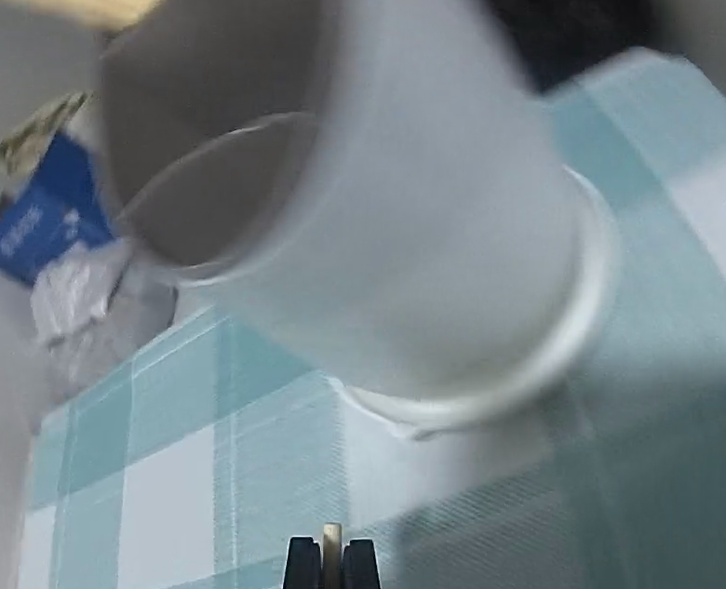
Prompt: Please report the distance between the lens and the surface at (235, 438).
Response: around 25 cm

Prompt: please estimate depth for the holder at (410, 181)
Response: around 11 cm

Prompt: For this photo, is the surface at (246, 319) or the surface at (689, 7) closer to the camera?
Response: the surface at (246, 319)

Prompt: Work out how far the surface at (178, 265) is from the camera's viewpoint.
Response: around 14 cm

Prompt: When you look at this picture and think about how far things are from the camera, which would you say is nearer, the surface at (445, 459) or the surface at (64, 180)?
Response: the surface at (445, 459)

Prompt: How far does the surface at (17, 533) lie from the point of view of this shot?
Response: around 95 cm

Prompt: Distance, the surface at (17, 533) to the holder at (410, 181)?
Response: around 121 cm

